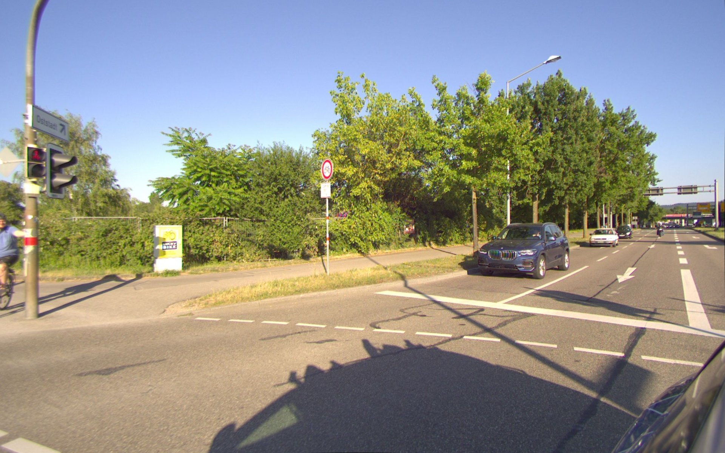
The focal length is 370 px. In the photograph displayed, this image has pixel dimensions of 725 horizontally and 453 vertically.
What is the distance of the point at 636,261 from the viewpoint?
15.5 m

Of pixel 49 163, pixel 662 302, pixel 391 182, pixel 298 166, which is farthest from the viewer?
pixel 49 163

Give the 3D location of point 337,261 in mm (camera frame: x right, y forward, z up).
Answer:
(-843, 15768, -1579)

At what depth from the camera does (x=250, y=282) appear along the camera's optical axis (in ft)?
33.9

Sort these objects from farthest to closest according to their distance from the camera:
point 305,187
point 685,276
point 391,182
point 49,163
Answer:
point 49,163, point 391,182, point 305,187, point 685,276

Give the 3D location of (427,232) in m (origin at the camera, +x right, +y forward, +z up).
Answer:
(4.46, 24.02, -0.65)

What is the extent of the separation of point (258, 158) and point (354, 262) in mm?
6222

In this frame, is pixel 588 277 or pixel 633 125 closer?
pixel 588 277

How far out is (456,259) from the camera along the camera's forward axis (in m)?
15.9

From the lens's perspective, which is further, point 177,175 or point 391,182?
point 391,182

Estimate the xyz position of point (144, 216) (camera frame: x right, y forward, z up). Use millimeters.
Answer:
(-8729, 15337, 236)

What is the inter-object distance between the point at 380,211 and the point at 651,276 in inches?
477

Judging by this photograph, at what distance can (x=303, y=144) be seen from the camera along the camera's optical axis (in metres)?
16.7

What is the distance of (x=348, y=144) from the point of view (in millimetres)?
16762

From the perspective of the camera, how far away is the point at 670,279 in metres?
10.4

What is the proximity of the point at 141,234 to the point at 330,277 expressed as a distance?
925 centimetres

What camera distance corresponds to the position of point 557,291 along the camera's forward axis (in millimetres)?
8770

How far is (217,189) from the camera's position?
16.5 metres

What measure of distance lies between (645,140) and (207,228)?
40852 mm

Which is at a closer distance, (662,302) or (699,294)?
(662,302)

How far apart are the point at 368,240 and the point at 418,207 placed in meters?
6.75

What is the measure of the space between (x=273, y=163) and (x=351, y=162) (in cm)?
363

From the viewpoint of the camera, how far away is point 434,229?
80.2ft
